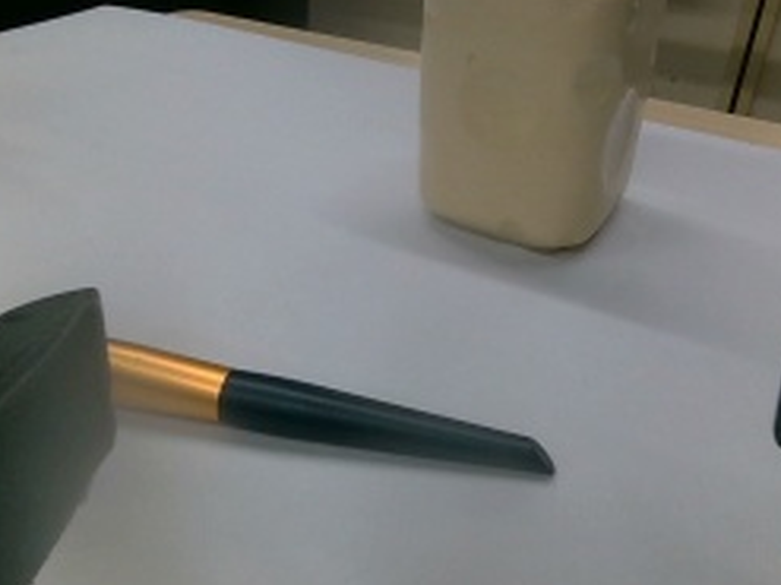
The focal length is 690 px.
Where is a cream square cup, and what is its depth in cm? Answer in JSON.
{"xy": [542, 90], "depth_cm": 24.9}
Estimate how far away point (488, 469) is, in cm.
19.6
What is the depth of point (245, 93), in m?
0.459
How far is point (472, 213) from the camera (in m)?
0.295
